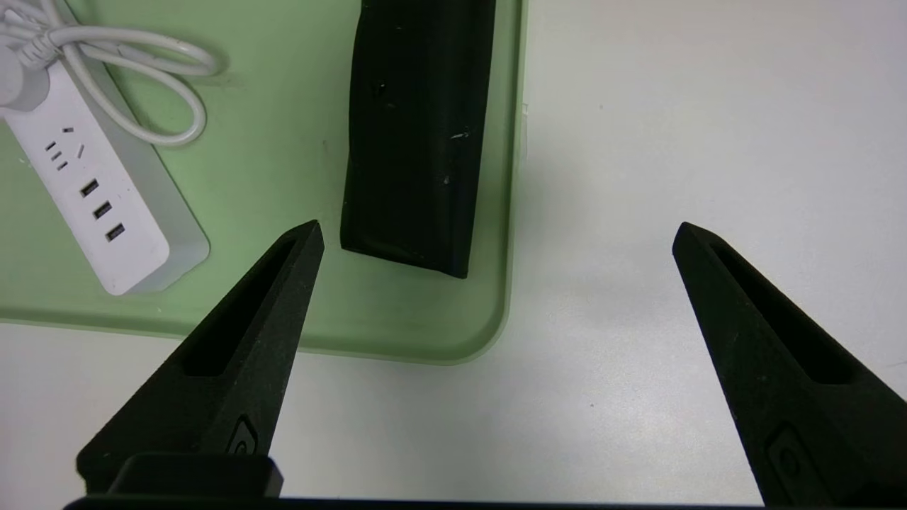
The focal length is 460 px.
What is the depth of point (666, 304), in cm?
23.8
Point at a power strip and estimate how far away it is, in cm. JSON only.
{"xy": [92, 192], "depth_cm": 24.5}
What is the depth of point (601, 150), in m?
0.24
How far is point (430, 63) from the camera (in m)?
0.21
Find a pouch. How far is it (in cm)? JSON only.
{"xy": [418, 128], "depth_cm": 21.1}
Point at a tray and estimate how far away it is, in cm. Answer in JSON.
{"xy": [424, 333], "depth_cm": 25.5}
